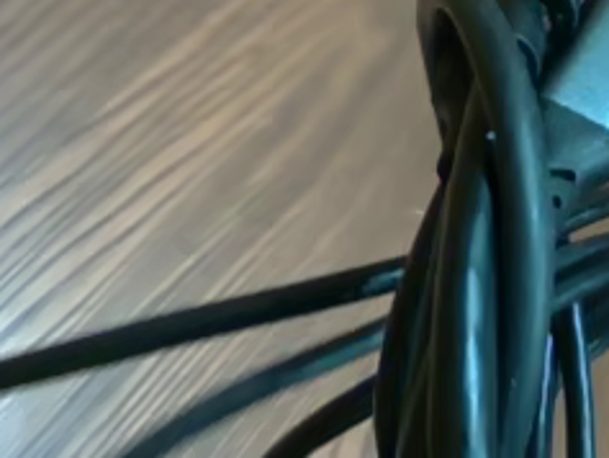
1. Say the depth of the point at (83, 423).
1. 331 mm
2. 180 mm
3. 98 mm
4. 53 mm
1
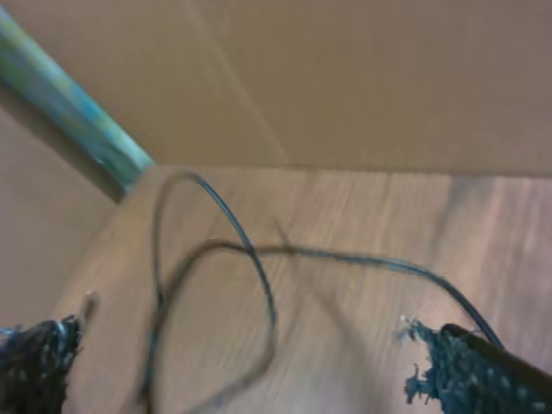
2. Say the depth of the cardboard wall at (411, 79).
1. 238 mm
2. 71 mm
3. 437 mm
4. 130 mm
1
